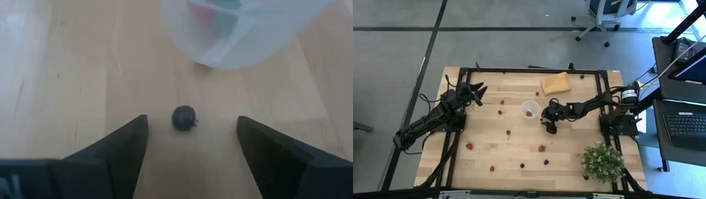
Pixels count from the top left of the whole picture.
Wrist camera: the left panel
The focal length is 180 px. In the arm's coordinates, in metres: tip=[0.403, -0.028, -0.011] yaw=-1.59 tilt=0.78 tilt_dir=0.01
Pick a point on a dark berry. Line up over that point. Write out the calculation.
Dark berry: pixel (183, 117)
Going straight down, the gripper lands at: (195, 129)
Error right in the picture ≈ -0.007 m
Error up in the picture ≈ 0.007 m
Picture right, in the arm's axes = (cos(yaw), sin(yaw)) = (cos(-1.59), sin(-1.59)) = (-0.019, -1.000)
Picture up, in the arm's axes = (-sin(yaw), cos(yaw)) = (1.000, -0.019)
Move = error right × picture right + error up × picture up = -0.007 × (-0.019, -1.000) + 0.007 × (1.000, -0.019) = (0.007, 0.007) m
New position = tip + move = (0.403, -0.028) + (0.007, 0.007) = (0.410, -0.021) m
Distance to move = √(0.007² + 0.007²) = 0.010 m
Lined up to begin with (within 0.02 m)? 0.010 < 0.02, so yes
